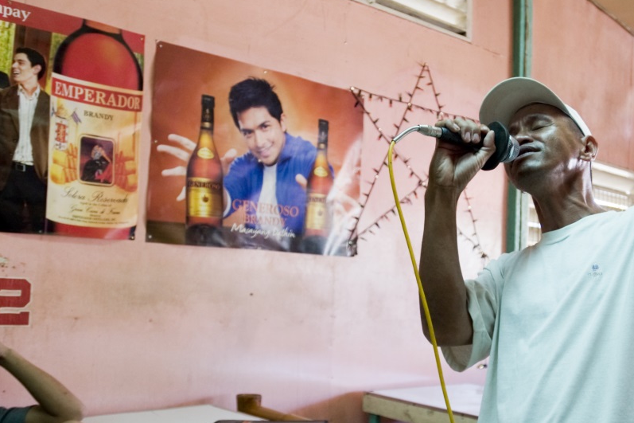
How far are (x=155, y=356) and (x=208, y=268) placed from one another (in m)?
0.34

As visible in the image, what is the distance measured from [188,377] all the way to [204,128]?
86 cm

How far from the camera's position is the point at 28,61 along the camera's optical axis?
218cm

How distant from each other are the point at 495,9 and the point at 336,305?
5.88 ft

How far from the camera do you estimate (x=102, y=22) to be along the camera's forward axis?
230 centimetres

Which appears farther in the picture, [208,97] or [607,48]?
[607,48]

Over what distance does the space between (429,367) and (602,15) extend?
101 inches

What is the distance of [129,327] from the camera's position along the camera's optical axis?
2293 millimetres

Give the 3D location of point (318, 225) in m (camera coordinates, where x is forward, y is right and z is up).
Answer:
(2.73, 0.01, -0.06)

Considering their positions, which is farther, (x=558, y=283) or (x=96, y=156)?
(x=96, y=156)

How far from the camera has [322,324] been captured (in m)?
2.73

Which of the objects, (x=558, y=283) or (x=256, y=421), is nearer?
(x=558, y=283)

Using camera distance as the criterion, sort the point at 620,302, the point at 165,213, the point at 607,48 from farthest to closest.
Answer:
the point at 607,48 > the point at 165,213 > the point at 620,302

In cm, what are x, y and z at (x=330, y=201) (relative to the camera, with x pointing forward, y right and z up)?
(276, 6, 4)

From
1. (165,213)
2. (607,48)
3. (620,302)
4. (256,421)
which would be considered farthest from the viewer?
(607,48)

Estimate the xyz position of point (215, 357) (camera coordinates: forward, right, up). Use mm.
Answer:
(2457, -352, -518)

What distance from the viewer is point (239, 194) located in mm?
2526

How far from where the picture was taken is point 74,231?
2224 mm

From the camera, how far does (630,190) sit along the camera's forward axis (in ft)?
14.2

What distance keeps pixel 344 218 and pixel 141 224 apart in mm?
826

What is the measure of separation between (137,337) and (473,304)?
1427 mm

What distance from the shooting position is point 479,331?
119cm

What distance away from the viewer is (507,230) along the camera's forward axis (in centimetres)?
341
